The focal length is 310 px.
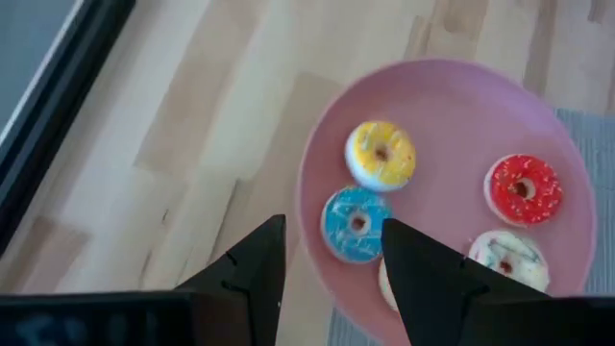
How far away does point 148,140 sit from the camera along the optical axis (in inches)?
8.83

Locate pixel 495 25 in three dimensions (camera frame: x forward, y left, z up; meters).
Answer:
(0.258, -0.155, 0.126)

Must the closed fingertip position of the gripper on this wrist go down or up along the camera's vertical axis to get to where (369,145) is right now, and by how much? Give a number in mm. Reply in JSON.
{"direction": "up", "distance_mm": 39}

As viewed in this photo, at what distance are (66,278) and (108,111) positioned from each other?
0.119m

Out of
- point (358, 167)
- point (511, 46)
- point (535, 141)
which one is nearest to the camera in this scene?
point (358, 167)

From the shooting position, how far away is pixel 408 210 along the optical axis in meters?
0.219

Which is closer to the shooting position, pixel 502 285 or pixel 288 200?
pixel 502 285

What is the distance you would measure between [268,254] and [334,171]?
140 mm

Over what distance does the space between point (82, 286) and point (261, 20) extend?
231 mm

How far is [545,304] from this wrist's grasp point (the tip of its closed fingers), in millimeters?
70

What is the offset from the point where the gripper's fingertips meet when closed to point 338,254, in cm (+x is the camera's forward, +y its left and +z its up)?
(8.5, -0.8, -3.0)

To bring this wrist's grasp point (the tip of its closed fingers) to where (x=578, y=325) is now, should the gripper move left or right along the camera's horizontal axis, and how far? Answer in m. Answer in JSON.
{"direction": "right", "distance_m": 0.024}

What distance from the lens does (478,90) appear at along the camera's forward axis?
223 mm

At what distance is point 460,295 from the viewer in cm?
6.3

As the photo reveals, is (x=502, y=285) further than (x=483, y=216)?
No

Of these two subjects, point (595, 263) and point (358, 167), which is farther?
point (595, 263)

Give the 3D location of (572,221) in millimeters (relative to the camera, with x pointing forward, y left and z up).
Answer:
(205, -175, -31)

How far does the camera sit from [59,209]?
21.2 cm

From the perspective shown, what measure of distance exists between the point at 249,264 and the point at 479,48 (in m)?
0.270

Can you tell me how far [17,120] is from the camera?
0.207 m

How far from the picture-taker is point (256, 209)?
0.220m

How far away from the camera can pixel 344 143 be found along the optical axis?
214mm

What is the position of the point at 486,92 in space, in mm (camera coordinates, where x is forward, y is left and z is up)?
(223, -127, 60)

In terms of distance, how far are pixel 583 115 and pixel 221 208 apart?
29.3cm

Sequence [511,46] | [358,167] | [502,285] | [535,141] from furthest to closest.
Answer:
[511,46], [535,141], [358,167], [502,285]

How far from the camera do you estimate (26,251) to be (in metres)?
0.206

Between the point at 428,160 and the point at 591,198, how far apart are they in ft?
0.351
